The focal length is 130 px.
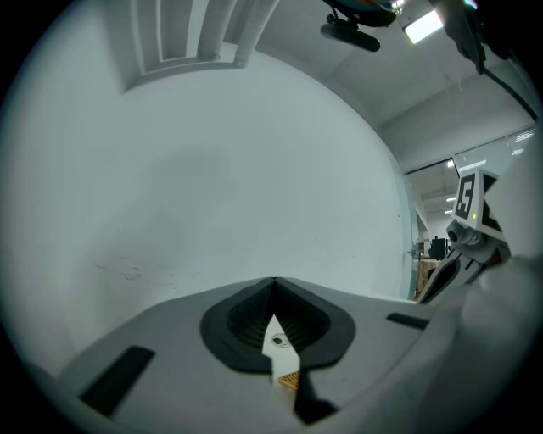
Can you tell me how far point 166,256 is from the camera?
0.273m

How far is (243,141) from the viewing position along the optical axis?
0.418m

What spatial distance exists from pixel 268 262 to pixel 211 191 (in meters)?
0.276

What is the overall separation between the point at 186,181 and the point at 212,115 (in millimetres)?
285

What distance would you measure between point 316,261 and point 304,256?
68 millimetres

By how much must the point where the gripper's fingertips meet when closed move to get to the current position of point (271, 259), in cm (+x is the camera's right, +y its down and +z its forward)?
(-0.7, 8.6, 28.7)

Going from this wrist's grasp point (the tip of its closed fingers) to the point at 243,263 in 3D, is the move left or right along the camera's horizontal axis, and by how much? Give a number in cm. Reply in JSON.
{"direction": "left", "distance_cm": 8.9}

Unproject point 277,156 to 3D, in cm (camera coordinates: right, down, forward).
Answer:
(2.1, -23.3, 46.8)

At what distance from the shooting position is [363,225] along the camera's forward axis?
652 millimetres

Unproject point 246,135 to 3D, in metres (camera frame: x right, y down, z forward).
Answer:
(-0.094, -0.304, 0.427)

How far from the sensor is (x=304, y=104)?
616 millimetres

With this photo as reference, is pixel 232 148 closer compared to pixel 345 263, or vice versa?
pixel 232 148

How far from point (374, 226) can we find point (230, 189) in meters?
0.891

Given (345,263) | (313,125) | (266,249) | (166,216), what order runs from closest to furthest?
(166,216), (266,249), (345,263), (313,125)

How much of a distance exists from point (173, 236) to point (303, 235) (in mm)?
416

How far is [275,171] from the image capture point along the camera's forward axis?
453 millimetres

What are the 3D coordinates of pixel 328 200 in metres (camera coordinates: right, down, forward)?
(0.258, -0.072, 0.549)

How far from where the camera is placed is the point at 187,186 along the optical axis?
1.064ft

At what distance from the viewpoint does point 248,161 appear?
41.4 cm

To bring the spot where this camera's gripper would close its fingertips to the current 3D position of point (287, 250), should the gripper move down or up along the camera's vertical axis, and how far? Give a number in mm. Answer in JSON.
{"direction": "down", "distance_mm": 63}

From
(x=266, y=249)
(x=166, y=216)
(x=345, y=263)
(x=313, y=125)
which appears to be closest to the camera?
(x=166, y=216)

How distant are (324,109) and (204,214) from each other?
100.6 cm

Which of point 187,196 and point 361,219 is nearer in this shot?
point 187,196

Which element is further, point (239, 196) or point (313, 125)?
point (313, 125)

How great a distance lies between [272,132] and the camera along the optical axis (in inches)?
18.85

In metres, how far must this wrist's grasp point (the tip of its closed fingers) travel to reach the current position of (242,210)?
0.298

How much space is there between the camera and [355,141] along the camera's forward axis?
0.804m
